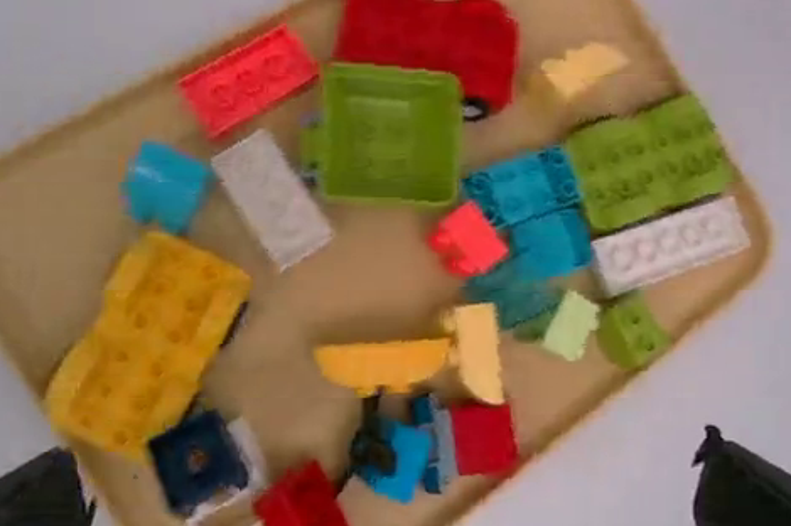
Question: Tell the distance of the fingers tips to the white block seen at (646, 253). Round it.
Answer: 30cm

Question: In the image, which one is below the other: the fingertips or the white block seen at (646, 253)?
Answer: the fingertips

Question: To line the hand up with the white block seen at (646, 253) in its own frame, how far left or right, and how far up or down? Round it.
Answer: right by 14cm, down by 9cm

